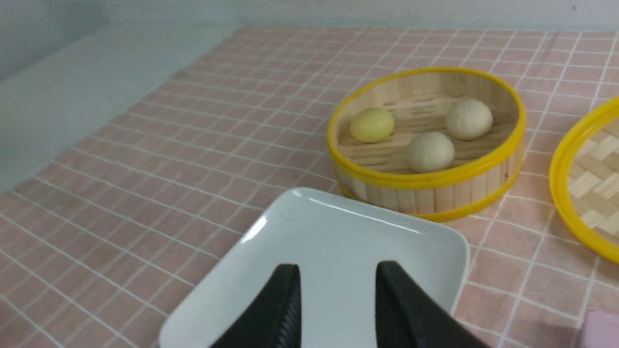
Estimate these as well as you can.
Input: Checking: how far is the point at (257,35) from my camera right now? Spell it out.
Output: one hundred three centimetres
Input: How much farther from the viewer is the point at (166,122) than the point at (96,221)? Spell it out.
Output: eighteen centimetres
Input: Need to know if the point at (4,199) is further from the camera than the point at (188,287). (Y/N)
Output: Y
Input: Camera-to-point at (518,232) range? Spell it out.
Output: forty-four centimetres
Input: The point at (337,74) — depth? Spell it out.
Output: seventy-eight centimetres
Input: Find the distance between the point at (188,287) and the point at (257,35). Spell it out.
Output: seventy-one centimetres
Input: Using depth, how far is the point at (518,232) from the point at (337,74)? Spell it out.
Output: forty-five centimetres
